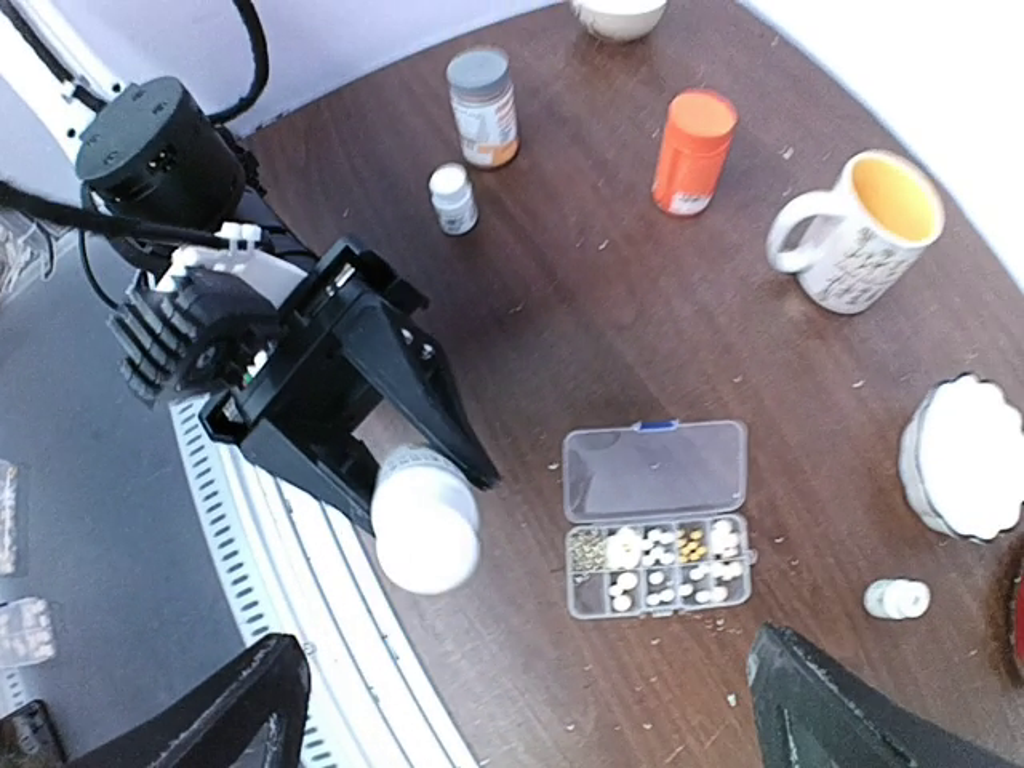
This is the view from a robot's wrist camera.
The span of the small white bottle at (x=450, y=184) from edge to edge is 4 cm.
